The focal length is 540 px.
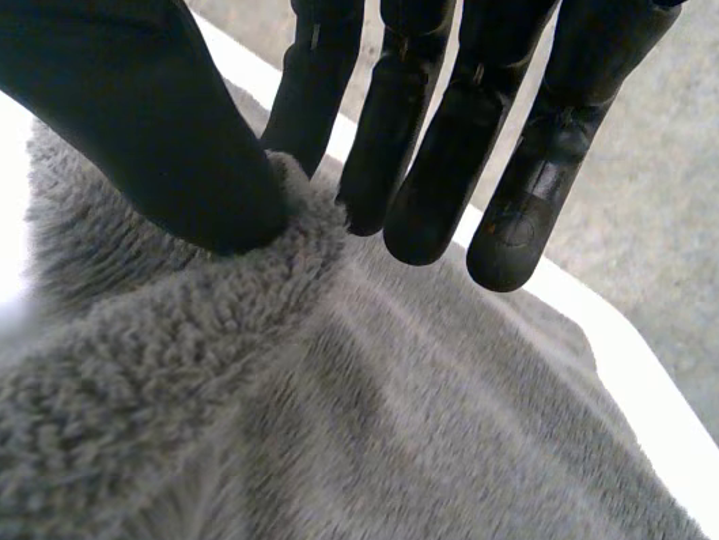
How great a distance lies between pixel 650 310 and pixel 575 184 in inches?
7.47

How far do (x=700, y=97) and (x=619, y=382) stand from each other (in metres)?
0.351

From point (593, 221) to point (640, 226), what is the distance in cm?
5.3

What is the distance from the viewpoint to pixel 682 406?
49.1 centimetres

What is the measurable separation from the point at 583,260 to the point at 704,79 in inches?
8.83

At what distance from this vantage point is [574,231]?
0.646 m

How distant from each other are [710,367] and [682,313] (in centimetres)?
8.7

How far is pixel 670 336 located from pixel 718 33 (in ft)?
1.137

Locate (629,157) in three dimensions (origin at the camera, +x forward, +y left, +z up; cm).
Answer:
(60.7, -30.1, 12.6)

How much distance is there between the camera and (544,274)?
58.2cm

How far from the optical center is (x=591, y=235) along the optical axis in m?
0.644

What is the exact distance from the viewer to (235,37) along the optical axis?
61.6cm

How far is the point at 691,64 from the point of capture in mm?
564

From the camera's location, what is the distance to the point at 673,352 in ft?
2.250

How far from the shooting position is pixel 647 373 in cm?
50.2

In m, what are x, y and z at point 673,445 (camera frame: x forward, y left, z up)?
(0.381, -0.221, -0.123)

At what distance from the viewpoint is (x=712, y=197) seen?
61.0 centimetres

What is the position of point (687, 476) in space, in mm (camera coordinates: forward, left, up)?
(348, -210, -133)
